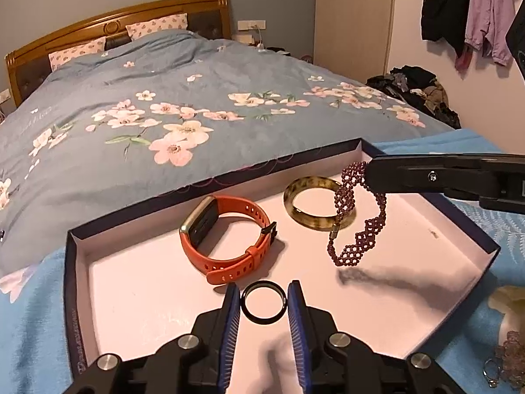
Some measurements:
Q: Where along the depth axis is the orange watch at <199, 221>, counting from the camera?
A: ~19.3 centimeters
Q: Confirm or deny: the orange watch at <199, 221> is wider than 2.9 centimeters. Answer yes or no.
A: Yes
